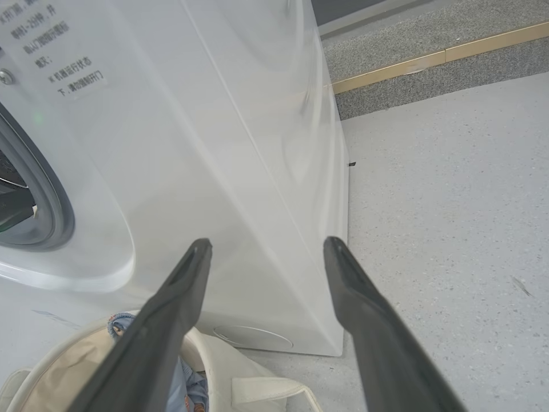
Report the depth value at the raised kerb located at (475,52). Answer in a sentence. The z-distance from the camera to the raised kerb located at (475,52) is 65.5cm.
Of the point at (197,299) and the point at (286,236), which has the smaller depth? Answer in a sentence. The point at (197,299) and the point at (286,236) differ in depth, and the closer of them is the point at (197,299).
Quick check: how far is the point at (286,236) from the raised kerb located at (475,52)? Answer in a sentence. The estimated distance from the raised kerb located at (475,52) to the point at (286,236) is 73.8cm.
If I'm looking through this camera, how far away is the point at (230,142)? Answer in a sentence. The camera's distance to the point at (230,142) comes out to 16.9cm.
